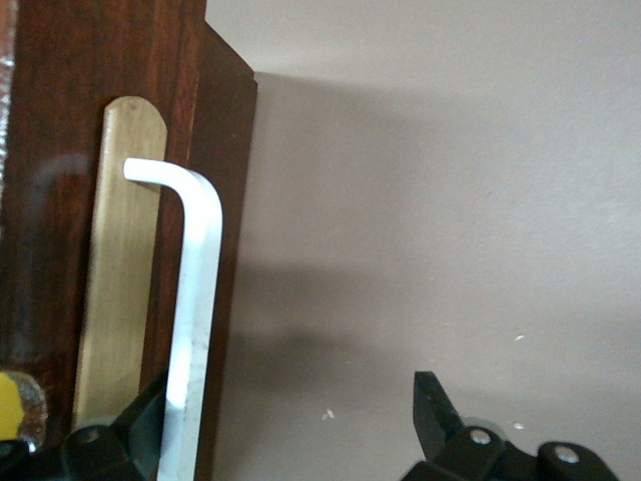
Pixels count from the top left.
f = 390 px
Is pixel column 271, row 391 or is pixel column 572, row 248 the farther one from the camera? -> Pixel column 271, row 391
Please report how much more distance separates the camera from pixel column 316, row 21 than from pixel column 593, row 394. -> 0.041 meters
depth of pixel column 491, row 191 -> 0.241 meters
For the log: distance between pixel column 244, row 57 and pixel column 316, row 21? -> 0.058 meters
Check which of pixel column 244, row 57 and pixel column 150, row 337 is farther from the camera. -> Pixel column 244, row 57
